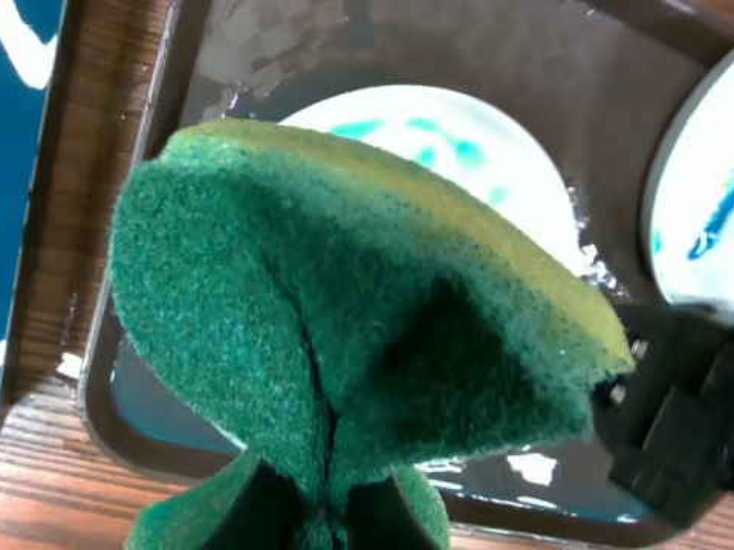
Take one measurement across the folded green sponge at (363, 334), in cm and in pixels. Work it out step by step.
True size ~ 7.0 cm
Edge pixels: (129, 334), (623, 334)
Apparent size = 623 - 129 = 494 px
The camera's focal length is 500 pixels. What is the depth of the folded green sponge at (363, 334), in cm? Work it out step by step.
Depth = focal length * true size / apparent size = 500 * 7.0 / 494 = 7.1 cm
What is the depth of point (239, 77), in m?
0.214
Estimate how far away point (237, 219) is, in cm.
6.9
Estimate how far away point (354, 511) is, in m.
0.066
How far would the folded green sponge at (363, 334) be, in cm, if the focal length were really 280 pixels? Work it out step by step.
Depth = focal length * true size / apparent size = 280 * 7.0 / 494 = 4.0 cm
